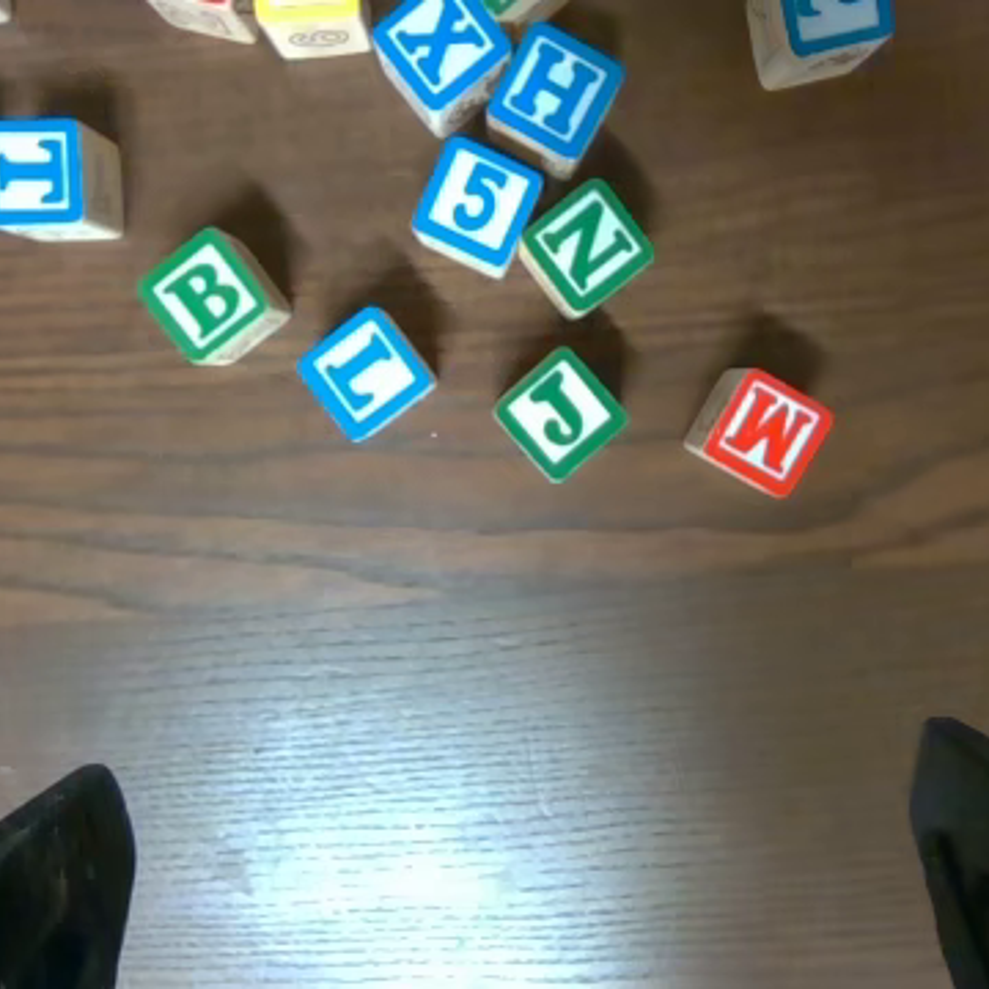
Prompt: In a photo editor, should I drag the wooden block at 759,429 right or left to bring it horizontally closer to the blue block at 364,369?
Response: Left.

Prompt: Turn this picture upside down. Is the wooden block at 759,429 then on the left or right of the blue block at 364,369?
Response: Left.

